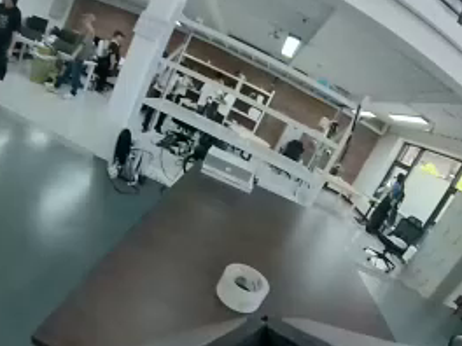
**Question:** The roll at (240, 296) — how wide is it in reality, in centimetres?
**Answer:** That'd be about 10.4cm.

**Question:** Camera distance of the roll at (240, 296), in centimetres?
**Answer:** The roll at (240, 296) sits about 54.4cm away.

